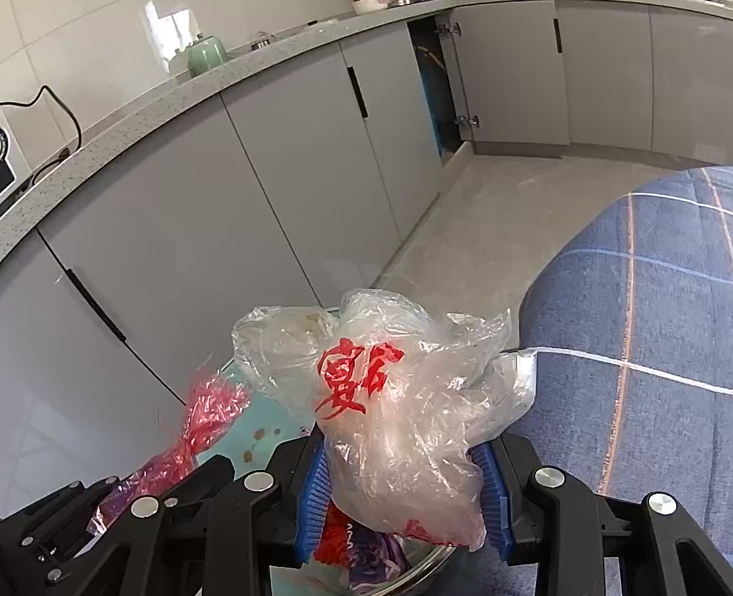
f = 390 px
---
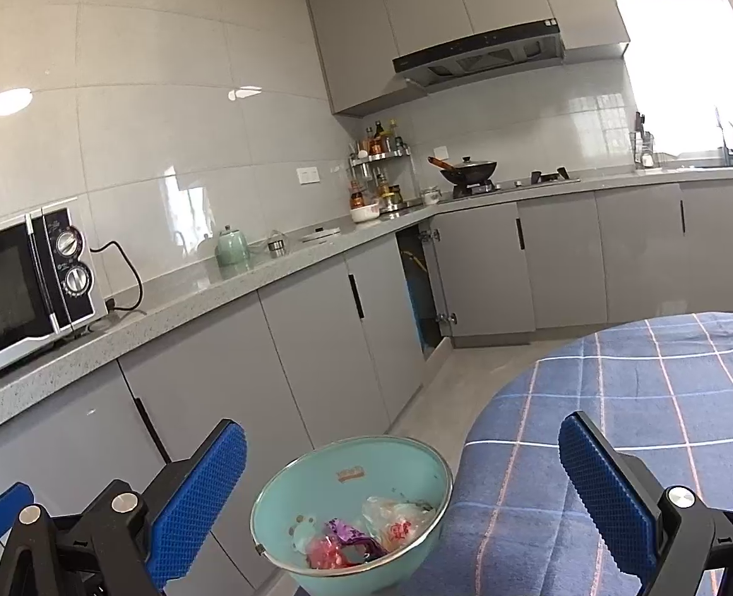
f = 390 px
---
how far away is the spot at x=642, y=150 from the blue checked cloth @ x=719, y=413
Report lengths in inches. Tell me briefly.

Close to 82in.

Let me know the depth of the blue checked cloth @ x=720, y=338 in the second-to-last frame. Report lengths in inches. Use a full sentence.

The camera is 6in from the blue checked cloth @ x=720, y=338 in the second-to-last frame.

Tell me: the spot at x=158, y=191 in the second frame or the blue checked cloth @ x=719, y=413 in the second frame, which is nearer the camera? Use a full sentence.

The blue checked cloth @ x=719, y=413 in the second frame is in front.

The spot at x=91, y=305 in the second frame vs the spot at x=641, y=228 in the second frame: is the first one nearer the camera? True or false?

true

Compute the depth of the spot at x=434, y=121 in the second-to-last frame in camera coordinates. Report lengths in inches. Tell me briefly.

Around 63in.

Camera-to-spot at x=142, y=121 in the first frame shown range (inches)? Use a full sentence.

The spot at x=142, y=121 in the first frame shown sits about 18in away.

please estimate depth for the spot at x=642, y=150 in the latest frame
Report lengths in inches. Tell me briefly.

The depth is 66in.

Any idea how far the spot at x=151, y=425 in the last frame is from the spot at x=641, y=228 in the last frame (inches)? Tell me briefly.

About 75in.

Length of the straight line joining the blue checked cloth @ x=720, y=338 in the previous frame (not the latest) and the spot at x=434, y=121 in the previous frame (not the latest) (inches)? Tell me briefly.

Looks like 65in.

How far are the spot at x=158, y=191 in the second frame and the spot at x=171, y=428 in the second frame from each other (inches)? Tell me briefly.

About 37in, straight-line.

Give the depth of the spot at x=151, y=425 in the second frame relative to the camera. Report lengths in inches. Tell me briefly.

About 24in from the camera.

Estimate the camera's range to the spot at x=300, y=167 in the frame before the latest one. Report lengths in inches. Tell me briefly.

It's about 32in away.

